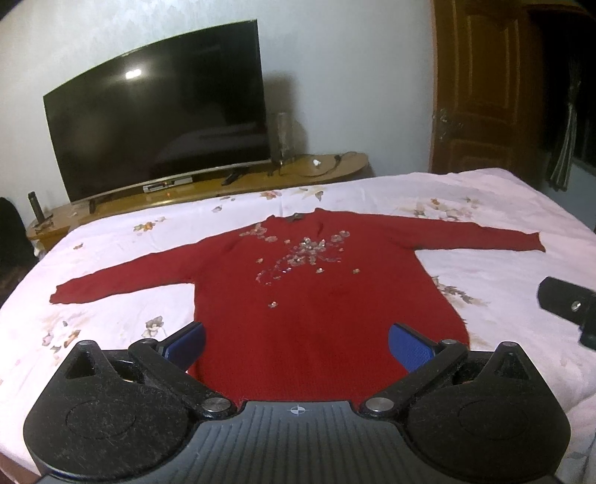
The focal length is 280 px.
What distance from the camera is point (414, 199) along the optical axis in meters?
0.774

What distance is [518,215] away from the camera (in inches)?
25.35

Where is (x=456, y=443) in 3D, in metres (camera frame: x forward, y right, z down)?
(0.042, 0.033, 0.040)

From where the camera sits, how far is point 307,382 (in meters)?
0.332

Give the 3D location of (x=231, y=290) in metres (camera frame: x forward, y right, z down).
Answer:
(0.496, -0.121, 0.062)

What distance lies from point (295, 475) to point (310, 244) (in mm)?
567

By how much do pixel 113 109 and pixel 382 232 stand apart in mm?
1337

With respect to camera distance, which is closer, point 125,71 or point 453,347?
point 453,347

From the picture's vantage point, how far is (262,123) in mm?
1164

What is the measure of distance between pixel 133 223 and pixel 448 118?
1621 millimetres

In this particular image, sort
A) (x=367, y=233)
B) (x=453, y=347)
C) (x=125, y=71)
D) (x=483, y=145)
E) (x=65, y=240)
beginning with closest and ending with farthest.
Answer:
(x=453, y=347) < (x=367, y=233) < (x=65, y=240) < (x=125, y=71) < (x=483, y=145)

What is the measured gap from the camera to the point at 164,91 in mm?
1004

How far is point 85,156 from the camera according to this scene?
1094 mm

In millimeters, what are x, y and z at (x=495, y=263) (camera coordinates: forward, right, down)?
(504, 434, 14)

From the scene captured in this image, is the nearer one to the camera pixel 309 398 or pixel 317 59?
pixel 309 398

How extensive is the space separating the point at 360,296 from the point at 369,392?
0.598 feet

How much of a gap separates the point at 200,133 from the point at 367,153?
0.947 m

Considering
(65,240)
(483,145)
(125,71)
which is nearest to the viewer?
(65,240)

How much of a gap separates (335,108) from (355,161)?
34.2cm

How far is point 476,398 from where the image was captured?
0.055 meters

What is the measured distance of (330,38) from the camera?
1.145m

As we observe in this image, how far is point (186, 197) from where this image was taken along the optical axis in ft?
3.882

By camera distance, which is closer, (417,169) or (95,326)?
(95,326)
